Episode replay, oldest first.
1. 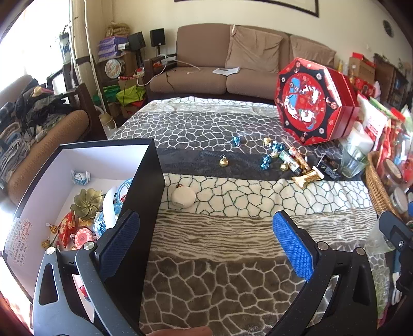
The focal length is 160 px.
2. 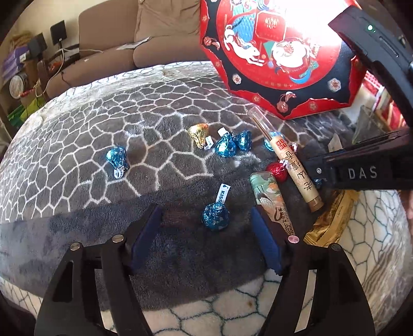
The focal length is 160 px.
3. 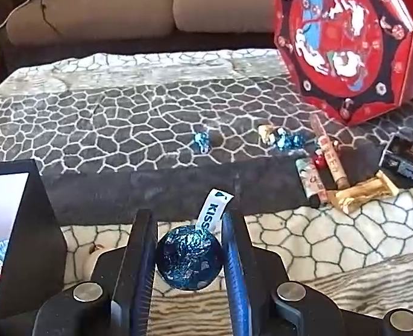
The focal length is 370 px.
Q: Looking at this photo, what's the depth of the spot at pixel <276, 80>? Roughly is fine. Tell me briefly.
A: Approximately 648 mm.
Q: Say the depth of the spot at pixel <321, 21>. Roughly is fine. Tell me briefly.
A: Close to 487 mm.
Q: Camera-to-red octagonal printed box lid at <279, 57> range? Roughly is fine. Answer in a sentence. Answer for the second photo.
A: I'd estimate 150 mm.
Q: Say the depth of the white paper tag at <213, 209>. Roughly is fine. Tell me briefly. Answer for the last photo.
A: Around 113 mm.
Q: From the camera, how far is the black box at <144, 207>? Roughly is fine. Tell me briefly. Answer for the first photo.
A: Roughly 224 mm from the viewpoint.
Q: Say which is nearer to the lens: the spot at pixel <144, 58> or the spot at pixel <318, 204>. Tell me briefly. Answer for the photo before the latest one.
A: The spot at pixel <318, 204>.
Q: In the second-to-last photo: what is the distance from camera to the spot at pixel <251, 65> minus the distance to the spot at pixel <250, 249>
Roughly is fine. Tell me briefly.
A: Close to 86 mm.
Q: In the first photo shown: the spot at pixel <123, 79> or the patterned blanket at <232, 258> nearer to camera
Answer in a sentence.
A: I'd say the patterned blanket at <232, 258>.
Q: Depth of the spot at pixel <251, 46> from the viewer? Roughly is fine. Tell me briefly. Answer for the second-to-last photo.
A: Approximately 165 mm.
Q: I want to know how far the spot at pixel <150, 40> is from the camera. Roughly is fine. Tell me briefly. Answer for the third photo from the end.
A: About 1376 mm from the camera.
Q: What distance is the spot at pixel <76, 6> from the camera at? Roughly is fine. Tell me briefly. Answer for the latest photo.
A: 1128 mm or so.
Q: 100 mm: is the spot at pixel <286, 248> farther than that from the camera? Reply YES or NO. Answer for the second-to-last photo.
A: NO
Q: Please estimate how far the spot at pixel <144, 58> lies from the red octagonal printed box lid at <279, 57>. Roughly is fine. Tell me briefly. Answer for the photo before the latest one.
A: Around 779 mm, point to point.
